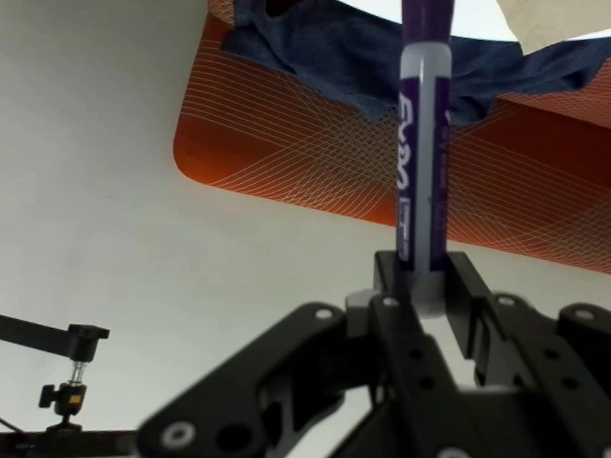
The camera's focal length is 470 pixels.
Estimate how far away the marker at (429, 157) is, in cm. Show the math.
Physical size ≈ 1.6 cm
Edge pixels: (399, 157), (446, 158)
Size in pixels = √((446 - 399)² + (158 - 157)²) = 47 px
Depth = focal length · physical size / size in pixels = 470 · 1.6 / 47 = 16.0 cm
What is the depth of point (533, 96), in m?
1.065
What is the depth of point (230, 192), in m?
1.150
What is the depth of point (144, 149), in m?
1.113
